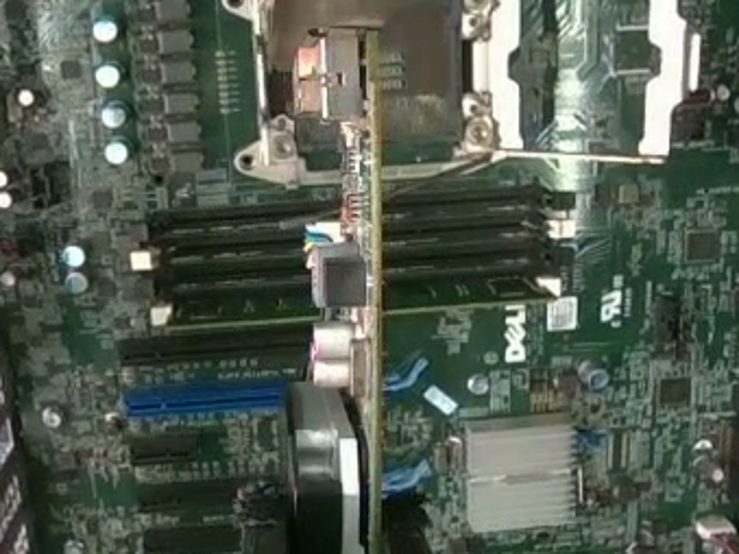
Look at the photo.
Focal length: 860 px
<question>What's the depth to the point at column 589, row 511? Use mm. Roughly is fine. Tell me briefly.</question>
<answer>Looks like 362 millimeters.</answer>
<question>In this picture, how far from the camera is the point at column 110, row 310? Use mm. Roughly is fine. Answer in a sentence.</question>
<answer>The depth is 312 millimeters.</answer>
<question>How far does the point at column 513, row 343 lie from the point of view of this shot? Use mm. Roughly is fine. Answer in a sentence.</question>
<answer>The camera is 338 millimeters from the point at column 513, row 343.</answer>
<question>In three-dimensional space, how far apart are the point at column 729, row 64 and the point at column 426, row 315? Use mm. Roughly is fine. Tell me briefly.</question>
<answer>Around 141 millimeters, point to point.</answer>
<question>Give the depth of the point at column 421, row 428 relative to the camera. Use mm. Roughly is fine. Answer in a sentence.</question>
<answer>I'd estimate 342 millimeters.</answer>
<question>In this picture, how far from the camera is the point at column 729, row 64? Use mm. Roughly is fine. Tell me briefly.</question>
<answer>About 319 millimeters.</answer>
